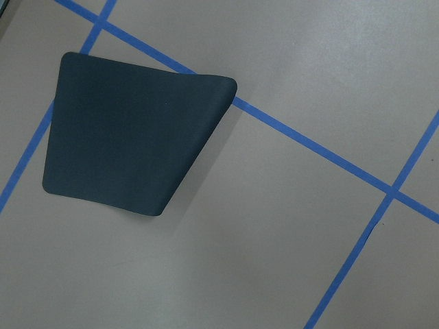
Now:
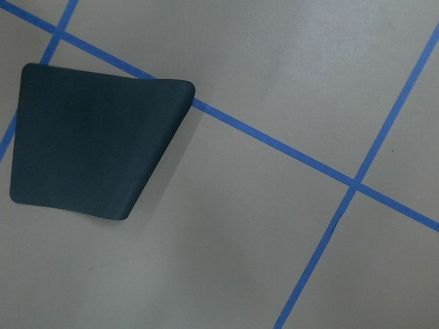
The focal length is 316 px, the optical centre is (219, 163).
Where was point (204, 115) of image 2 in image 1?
[243, 113]
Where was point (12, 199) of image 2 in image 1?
[44, 188]
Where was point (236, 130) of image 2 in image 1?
[275, 130]
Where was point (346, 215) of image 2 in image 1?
[382, 222]
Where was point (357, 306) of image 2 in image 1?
[387, 315]
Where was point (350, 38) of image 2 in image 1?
[396, 42]
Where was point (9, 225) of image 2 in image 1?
[39, 214]
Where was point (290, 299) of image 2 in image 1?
[319, 304]
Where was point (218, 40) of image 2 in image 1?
[262, 37]
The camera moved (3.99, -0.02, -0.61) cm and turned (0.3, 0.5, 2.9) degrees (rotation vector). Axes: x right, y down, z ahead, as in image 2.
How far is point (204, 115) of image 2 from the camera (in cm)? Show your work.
Same point in image 1: (243, 113)
Lens distortion: small
Corrected for the turn = (243, 113) rotated by (-0.3, -0.5, -2.9) degrees = (238, 114)
Disparity in x = 238 - 204 = 34 px
Pixels from centre = 238 - 219 = 19 px
Depth = (focal length · move right - pixels from centre · move ahead) / disparity = (316 · 3.99 - 19 · (-0.61)) / 34 = (1260.84 - (-11.59)) / 34 = 1272.43 / 34 = 37.4 cm
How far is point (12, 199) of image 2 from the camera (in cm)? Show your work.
Same point in image 1: (44, 188)
Lens distortion: small
Corrected for the turn = (44, 188) rotated by (-0.3, -0.5, -2.9) degrees = (42, 199)
Disparity in x = 42 - 12 = 30 px
Pixels from centre = 42 - 219 = -177 px
Depth = (focal length · move right - pixels from centre · move ahead) / disparity = (316 · 3.99 - (-177) · (-0.61)) / 30 = (1260.84 - 107.97) / 30 = 1152.87 / 30 = 38.4 cm
